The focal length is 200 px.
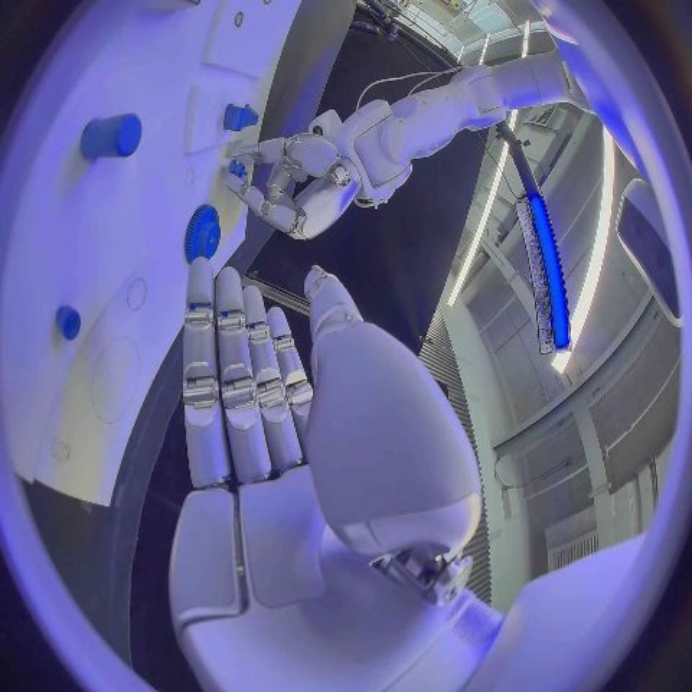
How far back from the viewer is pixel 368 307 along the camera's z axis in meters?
1.035

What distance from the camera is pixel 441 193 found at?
2.414ft

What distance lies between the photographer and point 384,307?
3.386ft

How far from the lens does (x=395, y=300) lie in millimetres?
1012

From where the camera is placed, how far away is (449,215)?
2.547 feet

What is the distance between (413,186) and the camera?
0.744 m

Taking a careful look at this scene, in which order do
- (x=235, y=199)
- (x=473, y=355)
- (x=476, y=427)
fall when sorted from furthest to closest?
(x=473, y=355) → (x=476, y=427) → (x=235, y=199)

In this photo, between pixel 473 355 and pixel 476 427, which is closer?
pixel 476 427

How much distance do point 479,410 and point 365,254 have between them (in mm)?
1485

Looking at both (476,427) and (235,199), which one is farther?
(476,427)

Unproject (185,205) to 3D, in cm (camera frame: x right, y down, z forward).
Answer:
(-15.5, -11.4, 14.1)

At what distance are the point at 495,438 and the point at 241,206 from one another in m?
2.090

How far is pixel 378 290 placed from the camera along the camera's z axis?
3.224 ft

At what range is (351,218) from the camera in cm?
80.4

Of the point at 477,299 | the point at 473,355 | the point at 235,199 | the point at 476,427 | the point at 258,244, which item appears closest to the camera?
the point at 235,199

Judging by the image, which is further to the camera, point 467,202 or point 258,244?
point 467,202

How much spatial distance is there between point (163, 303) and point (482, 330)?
2.968 m

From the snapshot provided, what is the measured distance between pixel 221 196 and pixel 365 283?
820mm

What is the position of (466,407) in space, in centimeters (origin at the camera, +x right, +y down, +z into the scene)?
(103.6, 40.2, 134.5)

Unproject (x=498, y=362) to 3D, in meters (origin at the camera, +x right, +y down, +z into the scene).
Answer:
(1.934, 0.168, 1.885)

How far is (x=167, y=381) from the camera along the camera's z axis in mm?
200

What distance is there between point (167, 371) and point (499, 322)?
2884mm

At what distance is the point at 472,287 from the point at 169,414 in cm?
335.7
